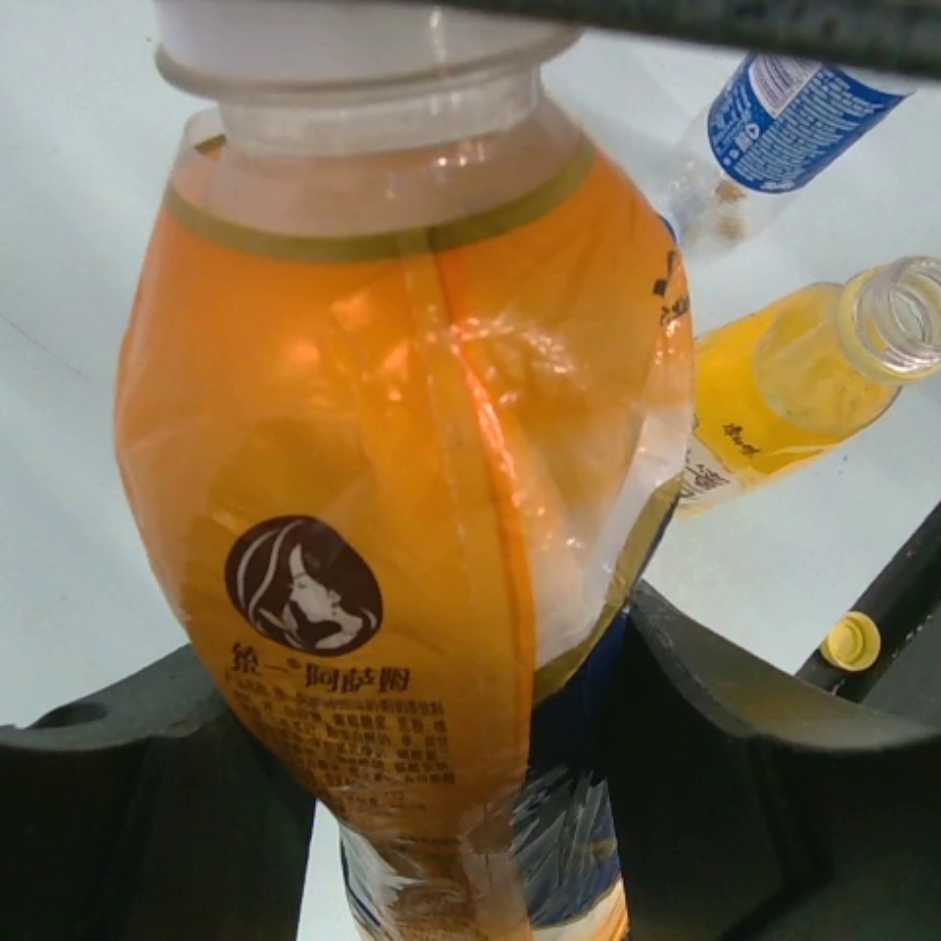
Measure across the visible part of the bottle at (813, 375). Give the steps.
Real size ≈ 4.6 cm
Edge pixels: (777, 300), (844, 440)
Apparent size = √((844 - 777)² + (440 - 300)²) = 155 px
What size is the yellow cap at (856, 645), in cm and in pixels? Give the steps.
Real size ≈ 2.9 cm
Edge pixels: (833, 628), (875, 659)
Apparent size = √((875 - 833)² + (659 - 628)²) = 52 px
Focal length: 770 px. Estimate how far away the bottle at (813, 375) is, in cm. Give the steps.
Distance from the camera = focal length · real size / apparent size = 770 · 4.6 / 155 = 22.9 cm
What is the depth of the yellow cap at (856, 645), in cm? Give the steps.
Distance from the camera = focal length · real size / apparent size = 770 · 2.9 / 52 = 42.9 cm
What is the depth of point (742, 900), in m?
0.066
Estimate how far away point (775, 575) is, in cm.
40.2
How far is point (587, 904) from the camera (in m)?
0.129
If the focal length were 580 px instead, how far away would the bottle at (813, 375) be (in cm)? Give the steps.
Distance from the camera = focal length · real size / apparent size = 580 · 4.6 / 155 = 17.2 cm
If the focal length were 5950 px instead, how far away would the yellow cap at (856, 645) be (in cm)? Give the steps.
Distance from the camera = focal length · real size / apparent size = 5950 · 2.9 / 52 = 331.8 cm
